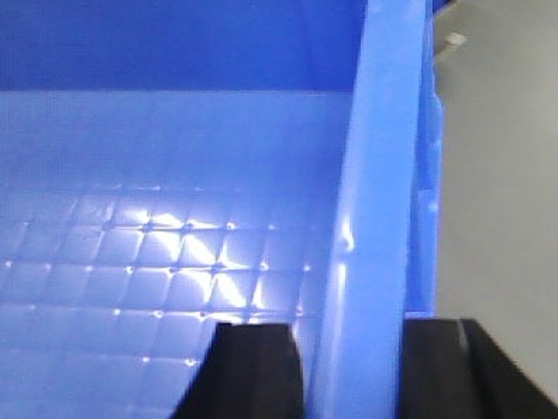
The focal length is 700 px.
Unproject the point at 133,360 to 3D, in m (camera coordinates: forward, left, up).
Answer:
(0.314, 0.063, -0.065)

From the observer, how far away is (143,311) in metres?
0.33

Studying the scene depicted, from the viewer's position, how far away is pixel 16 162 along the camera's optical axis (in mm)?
389

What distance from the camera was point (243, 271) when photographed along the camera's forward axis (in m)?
0.34

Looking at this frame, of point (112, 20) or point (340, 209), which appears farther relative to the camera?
point (112, 20)

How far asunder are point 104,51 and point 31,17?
38 millimetres

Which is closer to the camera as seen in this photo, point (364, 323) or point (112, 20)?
point (364, 323)

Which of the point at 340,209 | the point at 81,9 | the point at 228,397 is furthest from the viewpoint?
the point at 81,9

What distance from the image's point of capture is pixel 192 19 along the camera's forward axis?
33.5 centimetres

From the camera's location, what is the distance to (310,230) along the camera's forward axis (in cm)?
34.9

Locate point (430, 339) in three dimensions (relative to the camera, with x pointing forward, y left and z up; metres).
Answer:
(0.109, -0.024, -0.020)

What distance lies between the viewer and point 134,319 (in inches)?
12.74

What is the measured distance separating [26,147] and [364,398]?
326 mm

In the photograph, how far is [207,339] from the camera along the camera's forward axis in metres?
0.37

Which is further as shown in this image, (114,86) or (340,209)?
(114,86)

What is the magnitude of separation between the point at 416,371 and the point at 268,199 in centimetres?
25.4

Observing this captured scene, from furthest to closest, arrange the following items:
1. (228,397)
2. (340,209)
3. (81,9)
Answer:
(81,9) > (340,209) > (228,397)

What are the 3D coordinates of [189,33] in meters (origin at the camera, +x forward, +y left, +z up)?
(0.347, 0.044, 0.088)

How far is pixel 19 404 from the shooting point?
0.32 m

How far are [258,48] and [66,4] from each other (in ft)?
0.30

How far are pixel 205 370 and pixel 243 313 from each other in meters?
0.23

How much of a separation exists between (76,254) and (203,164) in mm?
75

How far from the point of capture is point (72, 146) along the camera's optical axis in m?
0.39
